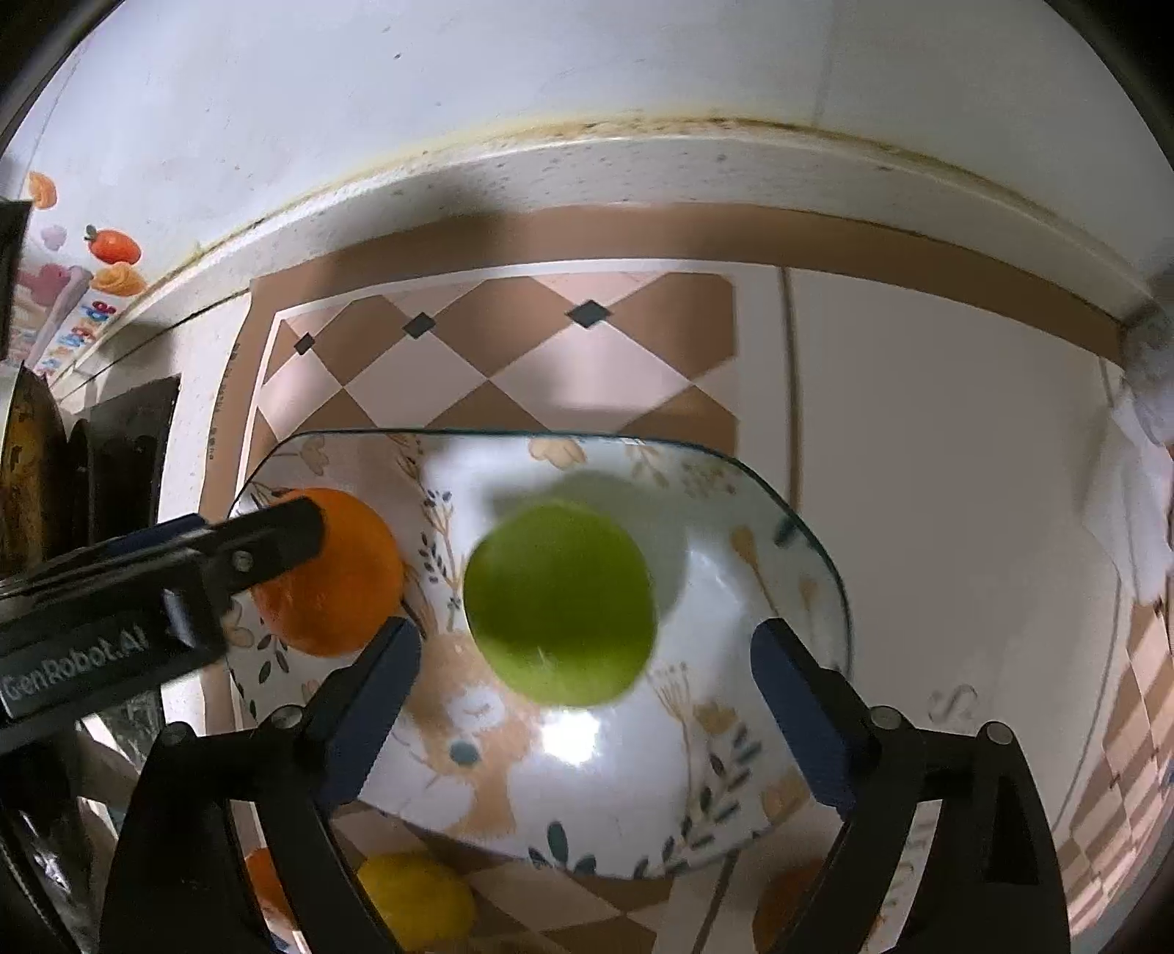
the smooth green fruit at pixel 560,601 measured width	2.0 inches.
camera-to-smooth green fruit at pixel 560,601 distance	4.4 inches.
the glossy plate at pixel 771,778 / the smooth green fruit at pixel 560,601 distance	3.9 inches.
